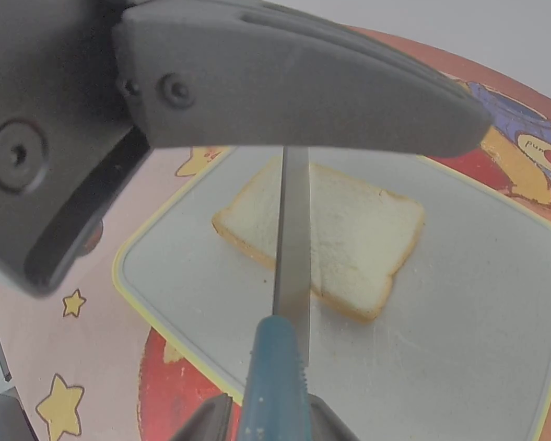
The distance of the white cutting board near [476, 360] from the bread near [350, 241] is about 9.1 cm.
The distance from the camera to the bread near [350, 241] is 14.4 cm.
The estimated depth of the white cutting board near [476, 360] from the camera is 10.5 cm.
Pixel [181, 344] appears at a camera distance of 12.7 cm.
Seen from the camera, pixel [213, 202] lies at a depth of 18.3 cm.
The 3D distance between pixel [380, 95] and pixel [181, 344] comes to 13.7 cm.
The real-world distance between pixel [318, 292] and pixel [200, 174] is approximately 12.7 cm.
